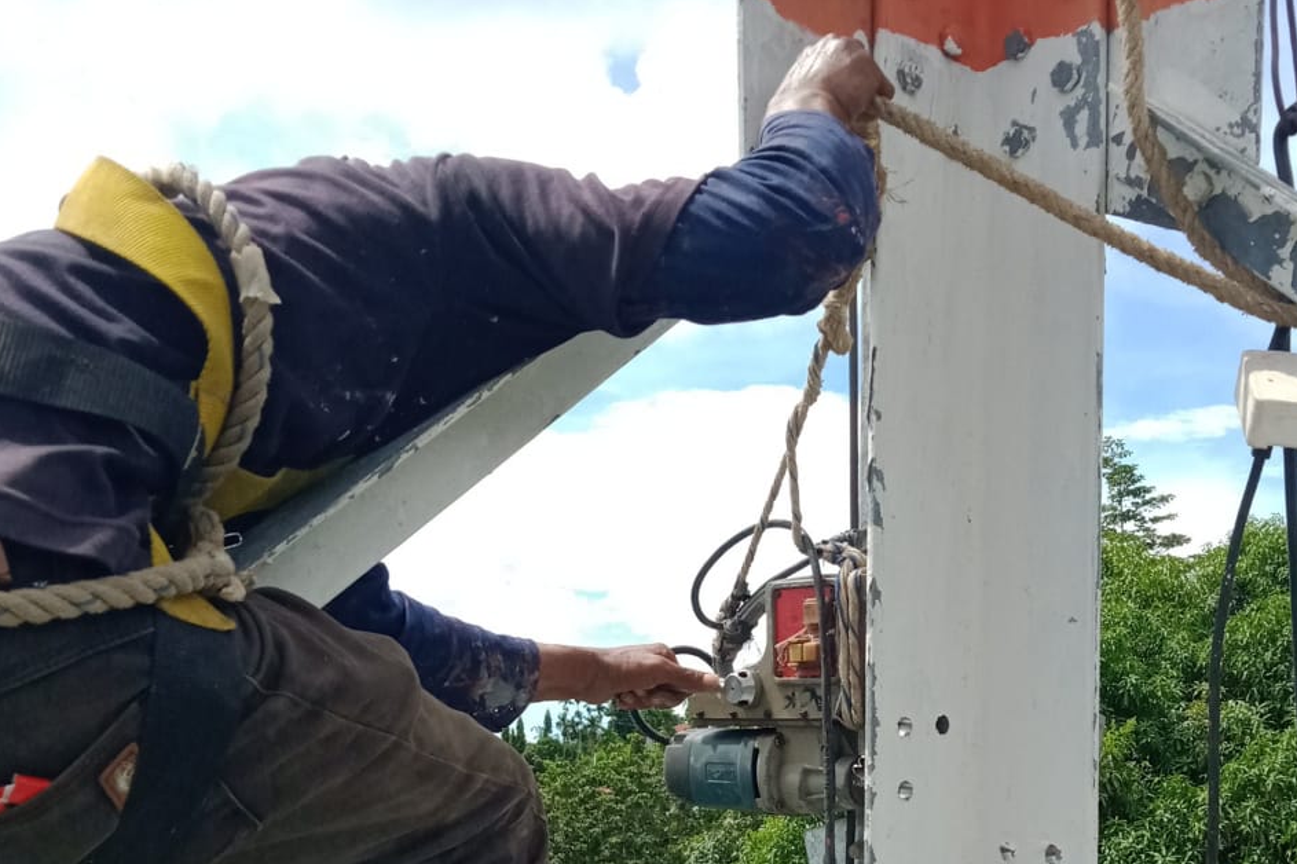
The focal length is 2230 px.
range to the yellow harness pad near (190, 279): 159 cm.
